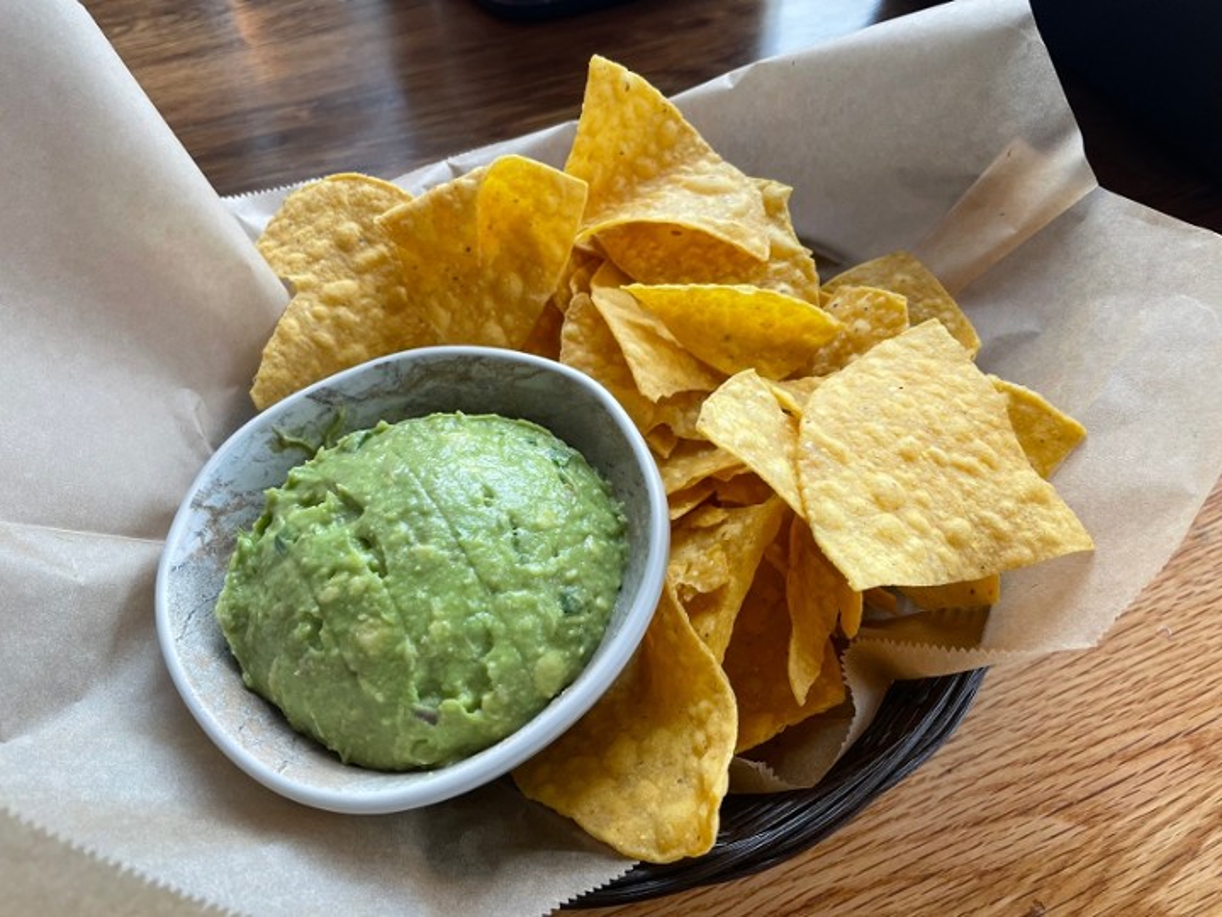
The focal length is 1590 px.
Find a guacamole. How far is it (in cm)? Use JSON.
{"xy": [426, 588], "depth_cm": 33.2}
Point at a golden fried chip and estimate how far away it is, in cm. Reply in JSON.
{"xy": [924, 471], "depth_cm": 36.0}
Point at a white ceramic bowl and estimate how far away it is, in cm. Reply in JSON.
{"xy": [269, 469], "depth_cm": 38.3}
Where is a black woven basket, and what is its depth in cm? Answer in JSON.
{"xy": [817, 805], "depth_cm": 34.3}
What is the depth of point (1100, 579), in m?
0.356
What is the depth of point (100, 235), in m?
0.372
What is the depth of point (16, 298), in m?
0.358
